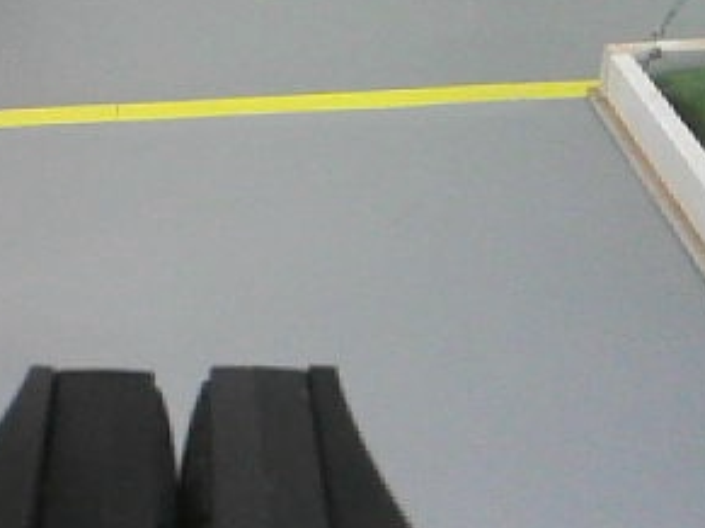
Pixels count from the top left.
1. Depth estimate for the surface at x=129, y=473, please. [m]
Roughly 0.12 m.
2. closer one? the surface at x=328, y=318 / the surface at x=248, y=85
The closer one is the surface at x=328, y=318.
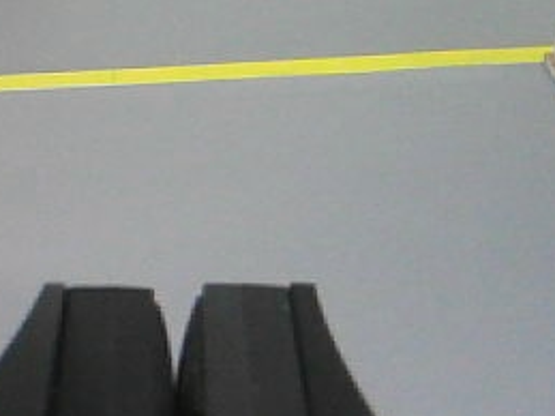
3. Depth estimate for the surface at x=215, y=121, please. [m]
Roughly 1.77 m.
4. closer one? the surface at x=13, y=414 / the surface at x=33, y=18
The closer one is the surface at x=13, y=414.
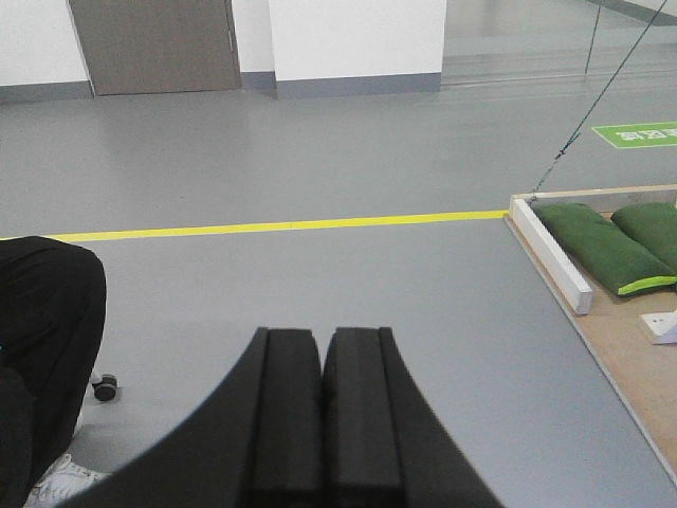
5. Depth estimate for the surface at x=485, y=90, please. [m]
Roughly 3.04 m.
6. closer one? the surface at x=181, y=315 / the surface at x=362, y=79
The closer one is the surface at x=181, y=315.
